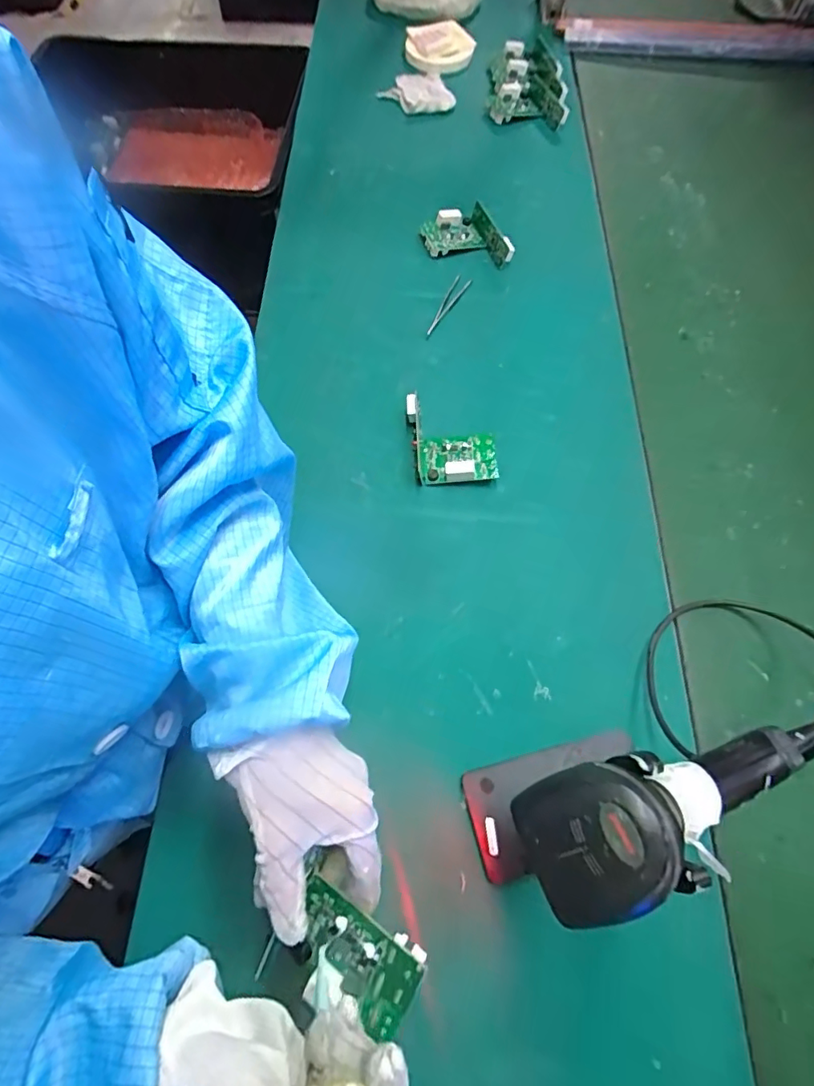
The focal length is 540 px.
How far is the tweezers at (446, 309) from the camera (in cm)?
67.5
